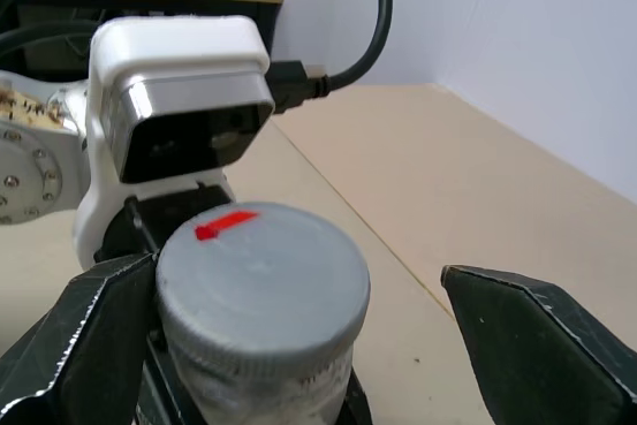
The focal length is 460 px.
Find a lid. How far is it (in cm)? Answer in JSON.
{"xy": [264, 285], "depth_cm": 9.3}
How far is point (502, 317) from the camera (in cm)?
8.1
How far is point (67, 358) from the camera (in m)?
0.060
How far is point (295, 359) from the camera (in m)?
0.084
